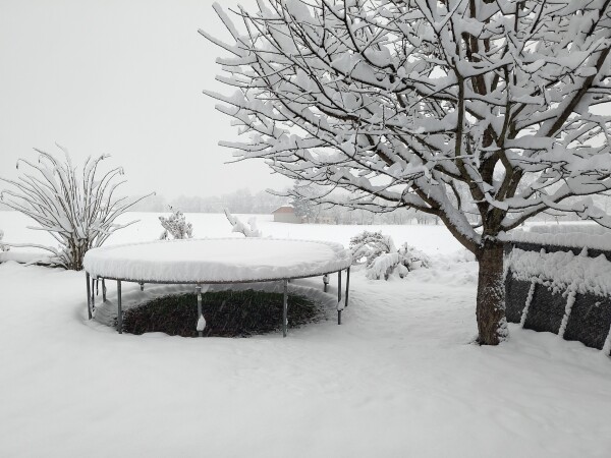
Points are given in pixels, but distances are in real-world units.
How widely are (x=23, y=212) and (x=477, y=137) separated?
8858mm

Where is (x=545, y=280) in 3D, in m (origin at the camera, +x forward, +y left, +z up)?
(4.67, -2.89, -0.62)

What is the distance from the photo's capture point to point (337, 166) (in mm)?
4203

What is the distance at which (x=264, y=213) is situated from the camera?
6844 centimetres

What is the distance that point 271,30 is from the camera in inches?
135

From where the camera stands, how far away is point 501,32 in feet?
12.0

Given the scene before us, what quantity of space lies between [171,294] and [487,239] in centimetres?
574

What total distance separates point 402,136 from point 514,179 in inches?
54.4

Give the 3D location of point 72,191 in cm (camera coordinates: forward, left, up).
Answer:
(891, 535, 85)

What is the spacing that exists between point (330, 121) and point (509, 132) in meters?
2.21

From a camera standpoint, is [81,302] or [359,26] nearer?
[359,26]

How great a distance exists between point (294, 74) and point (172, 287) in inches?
217

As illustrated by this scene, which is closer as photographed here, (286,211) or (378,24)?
(378,24)

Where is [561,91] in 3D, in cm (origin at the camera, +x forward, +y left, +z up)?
(350, -231, 125)

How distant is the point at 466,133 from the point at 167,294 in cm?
602

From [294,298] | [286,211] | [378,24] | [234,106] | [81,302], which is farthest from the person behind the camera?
[286,211]

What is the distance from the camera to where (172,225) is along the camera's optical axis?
12.9m

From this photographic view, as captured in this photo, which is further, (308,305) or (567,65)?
(308,305)

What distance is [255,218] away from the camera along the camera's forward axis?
13.8m

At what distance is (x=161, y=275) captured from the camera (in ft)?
15.3

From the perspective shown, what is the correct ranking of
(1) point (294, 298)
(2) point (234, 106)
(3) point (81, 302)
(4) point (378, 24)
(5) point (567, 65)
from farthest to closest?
1. (1) point (294, 298)
2. (3) point (81, 302)
3. (2) point (234, 106)
4. (4) point (378, 24)
5. (5) point (567, 65)

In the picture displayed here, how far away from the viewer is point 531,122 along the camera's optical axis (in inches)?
147

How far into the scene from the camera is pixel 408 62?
3.81 meters
